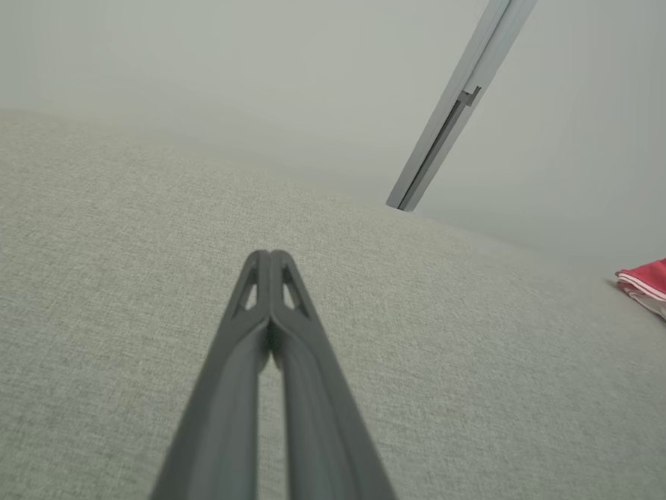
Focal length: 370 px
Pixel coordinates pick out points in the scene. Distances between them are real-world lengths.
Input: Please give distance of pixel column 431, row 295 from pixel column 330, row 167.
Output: 49.1 cm
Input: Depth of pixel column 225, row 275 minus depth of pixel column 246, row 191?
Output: -12.6 cm
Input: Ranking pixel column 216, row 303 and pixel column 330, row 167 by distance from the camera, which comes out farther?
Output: Pixel column 330, row 167
